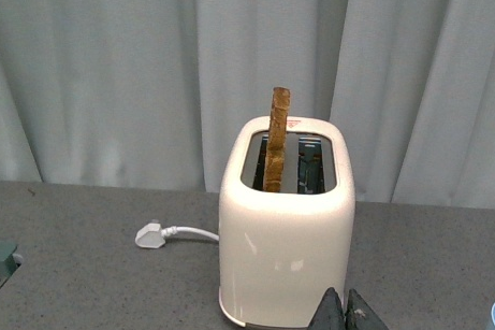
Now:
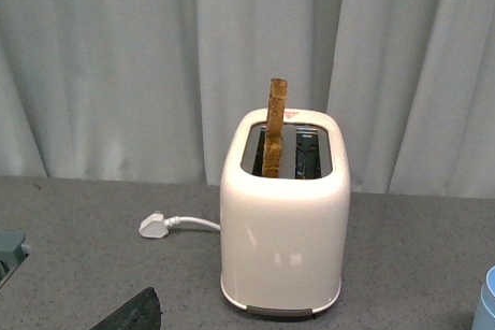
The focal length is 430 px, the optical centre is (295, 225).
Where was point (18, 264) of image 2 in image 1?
[9, 275]
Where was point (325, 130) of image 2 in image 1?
[329, 140]
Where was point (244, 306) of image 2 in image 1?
[242, 323]
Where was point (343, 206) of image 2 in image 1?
[346, 222]
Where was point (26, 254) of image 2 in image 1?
[18, 264]
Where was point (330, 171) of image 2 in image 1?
[333, 184]
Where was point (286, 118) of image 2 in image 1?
[288, 127]
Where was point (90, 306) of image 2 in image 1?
[83, 321]
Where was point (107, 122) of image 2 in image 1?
[104, 126]
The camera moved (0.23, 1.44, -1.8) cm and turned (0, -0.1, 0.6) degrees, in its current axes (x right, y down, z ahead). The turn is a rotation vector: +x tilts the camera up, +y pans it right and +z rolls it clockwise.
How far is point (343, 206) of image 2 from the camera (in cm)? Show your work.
Same point in image 1: (346, 222)
Lens distortion: small
Corrected for the turn = (346, 222) rotated by (0, 0.1, -0.6) degrees = (347, 221)
Disparity in y = 221 − 206 = 15 px
Pixels from centre = 221 − 225 = -4 px
Depth = (focal length × move down − pixels from centre × move ahead) / disparity = (430 × 1.44 − (-4) × (-1.8)) / 15 = (619.2 − 7.2) / 15 = 612 / 15 = 40.8 cm
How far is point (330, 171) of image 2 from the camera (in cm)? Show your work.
Same point in image 1: (333, 184)
Lens distortion: small
Corrected for the turn = (333, 184) rotated by (0, 0.1, -0.6) degrees = (333, 184)
Disparity in y = 184 − 171 = 13 px
Pixels from centre = 184 − 225 = -41 px
Depth = (focal length × move down − pixels from centre × move ahead) / disparity = (430 × 1.44 − (-41) × (-1.8)) / 13 = (619.2 − 73.8) / 13 = 545.4 / 13 = 42.0 cm
